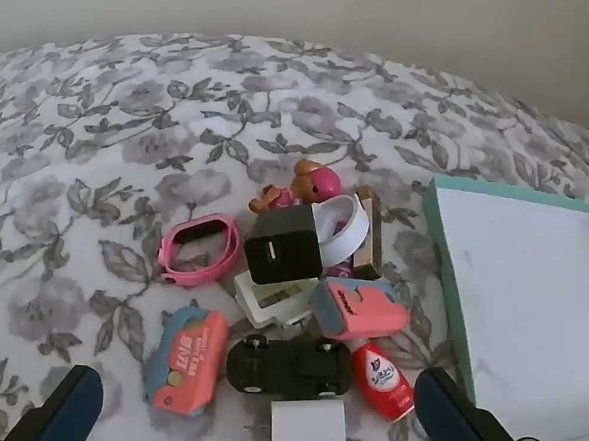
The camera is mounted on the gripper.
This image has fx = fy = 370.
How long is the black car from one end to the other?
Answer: approximately 7.6 cm
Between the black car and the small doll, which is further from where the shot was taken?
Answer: the small doll
